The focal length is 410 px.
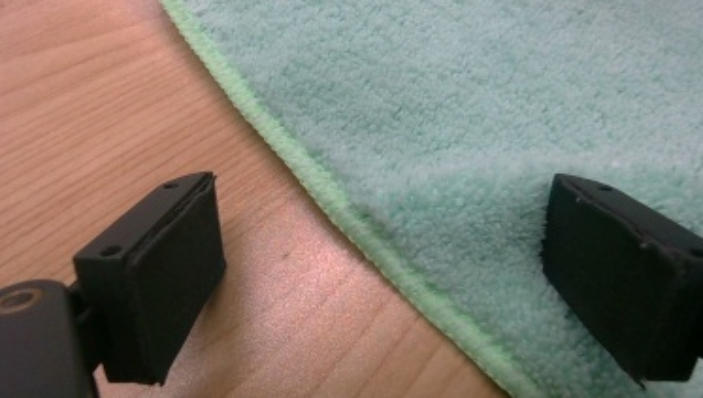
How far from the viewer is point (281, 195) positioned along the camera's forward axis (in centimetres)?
10.9

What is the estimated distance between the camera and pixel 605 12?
13.1 centimetres

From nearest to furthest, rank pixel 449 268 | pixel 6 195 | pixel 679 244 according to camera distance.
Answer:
pixel 679 244 → pixel 449 268 → pixel 6 195

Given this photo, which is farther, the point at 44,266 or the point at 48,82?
the point at 48,82

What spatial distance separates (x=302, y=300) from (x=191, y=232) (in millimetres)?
34

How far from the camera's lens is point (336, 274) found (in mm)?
100

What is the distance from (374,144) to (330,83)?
0.82 inches

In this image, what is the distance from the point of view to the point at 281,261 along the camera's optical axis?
102 mm

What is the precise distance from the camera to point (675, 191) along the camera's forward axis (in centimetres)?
9.5

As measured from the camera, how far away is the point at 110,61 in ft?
0.423

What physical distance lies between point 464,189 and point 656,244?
38mm

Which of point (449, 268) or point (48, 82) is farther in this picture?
point (48, 82)

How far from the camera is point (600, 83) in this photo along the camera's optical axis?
0.373 feet

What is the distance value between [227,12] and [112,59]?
4.1 cm

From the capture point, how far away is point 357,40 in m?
0.115

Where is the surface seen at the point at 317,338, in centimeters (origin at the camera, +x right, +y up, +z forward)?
(-0.8, -3.2, 9.4)

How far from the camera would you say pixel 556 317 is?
8.3cm

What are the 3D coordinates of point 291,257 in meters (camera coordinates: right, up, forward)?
(-0.015, -0.015, 0.102)

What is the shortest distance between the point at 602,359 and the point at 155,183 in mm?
113

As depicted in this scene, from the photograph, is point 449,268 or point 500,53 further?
point 500,53

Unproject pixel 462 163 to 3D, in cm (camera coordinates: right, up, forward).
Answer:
(2.6, 0.8, 9.7)

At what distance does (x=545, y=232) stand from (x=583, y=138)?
3.1 centimetres

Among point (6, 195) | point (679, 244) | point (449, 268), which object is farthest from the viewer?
point (6, 195)
